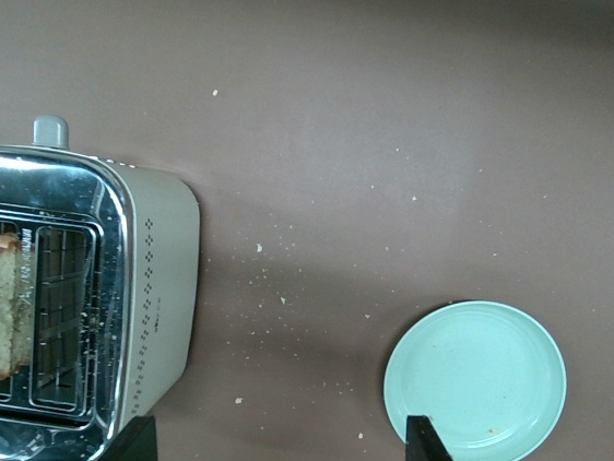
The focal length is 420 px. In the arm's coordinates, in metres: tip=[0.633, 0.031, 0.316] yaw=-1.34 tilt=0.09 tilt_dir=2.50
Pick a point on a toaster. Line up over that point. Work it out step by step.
Toaster: pixel (152, 282)
Where the gripper would land: (320, 278)
Error right in the image ≈ -0.132 m
Error up in the image ≈ 0.023 m
Image right, in the arm's axes = (cos(yaw), sin(yaw)) = (cos(-1.34), sin(-1.34)) = (0.229, -0.973)
Image up, in the arm's axes = (-sin(yaw), cos(yaw)) = (0.973, 0.229)
Move = error right × image right + error up × image up = -0.132 × (0.229, -0.973) + 0.023 × (0.973, 0.229) = (-0.008, 0.134) m
Goal = tip + move = (0.633, 0.031) + (-0.008, 0.134) = (0.625, 0.165) m
Length of the move = √((-0.008)² + 0.134²) = 0.134 m
Lined up already (within 0.02 m)? 0.134 ≥ 0.02, so no
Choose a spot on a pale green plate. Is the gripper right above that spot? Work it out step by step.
Pale green plate: pixel (475, 380)
Where the gripper would land: (320, 278)
Error right in the image ≈ 0.177 m
Error up in the image ≈ -0.120 m
Image right, in the arm's axes = (cos(yaw), sin(yaw)) = (cos(-1.34), sin(-1.34)) = (0.229, -0.973)
Image up, in the arm's axes = (-sin(yaw), cos(yaw)) = (0.973, 0.229)
Move = error right × image right + error up × image up = 0.177 × (0.229, -0.973) + (-0.120) × (0.973, 0.229) = (-0.076, -0.200) m
Goal = tip + move = (0.633, 0.031) + (-0.076, -0.200) = (0.557, -0.169) m
Length of the move = √((-0.076)² + (-0.200)²) = 0.214 m
Lined up (within 0.02 m)? 0.214 ≥ 0.02, so no
